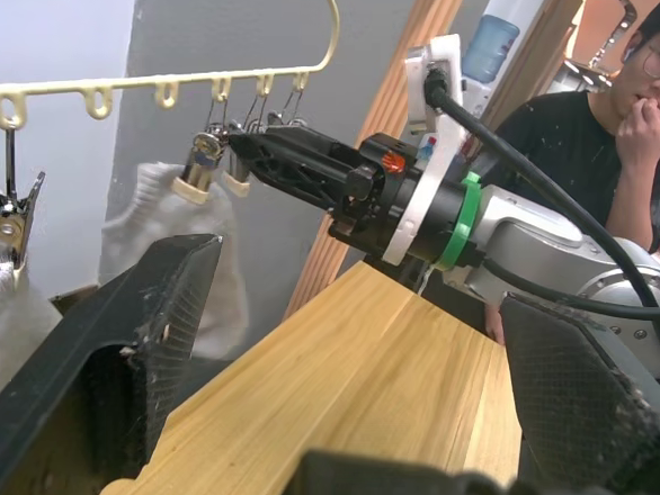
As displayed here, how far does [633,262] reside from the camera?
0.624ft

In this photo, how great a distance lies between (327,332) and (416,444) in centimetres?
18.1

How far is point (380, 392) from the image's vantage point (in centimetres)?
49.9

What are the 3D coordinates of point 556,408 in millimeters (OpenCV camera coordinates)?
(42, 30, 79)

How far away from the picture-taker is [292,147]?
0.734 feet

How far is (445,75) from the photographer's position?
201mm

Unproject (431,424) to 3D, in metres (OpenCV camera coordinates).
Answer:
(0.110, 0.191, 0.471)

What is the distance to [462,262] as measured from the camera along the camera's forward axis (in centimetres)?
23.2

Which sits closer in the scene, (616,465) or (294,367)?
(616,465)

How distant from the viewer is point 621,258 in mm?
187

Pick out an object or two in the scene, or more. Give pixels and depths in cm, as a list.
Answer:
- person [622,154]: 83.5 cm

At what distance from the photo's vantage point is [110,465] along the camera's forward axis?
2.66 inches

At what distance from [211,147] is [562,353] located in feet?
0.575

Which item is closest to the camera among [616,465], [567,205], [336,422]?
[616,465]

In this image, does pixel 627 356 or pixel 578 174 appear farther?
pixel 578 174

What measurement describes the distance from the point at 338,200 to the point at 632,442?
0.174m

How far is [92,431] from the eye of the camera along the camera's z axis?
63 mm

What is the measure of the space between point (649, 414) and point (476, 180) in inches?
7.74
